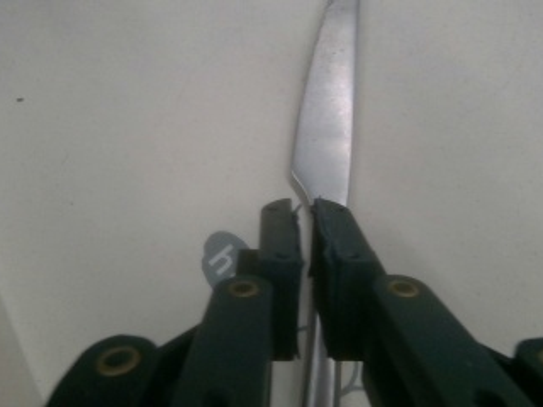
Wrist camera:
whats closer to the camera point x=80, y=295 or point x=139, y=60 Point x=80, y=295.
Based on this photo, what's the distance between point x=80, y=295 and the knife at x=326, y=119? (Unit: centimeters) ~11.1 cm.
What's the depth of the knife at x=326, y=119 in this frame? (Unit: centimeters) ~14.1 cm.
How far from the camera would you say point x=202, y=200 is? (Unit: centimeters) ~13.7 cm.
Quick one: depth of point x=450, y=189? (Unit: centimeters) ~13.4 cm.
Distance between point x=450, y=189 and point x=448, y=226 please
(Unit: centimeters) ~1.4 cm.
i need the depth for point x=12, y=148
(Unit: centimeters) ~14.6 cm.
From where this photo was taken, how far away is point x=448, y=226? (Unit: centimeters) ~13.1 cm.
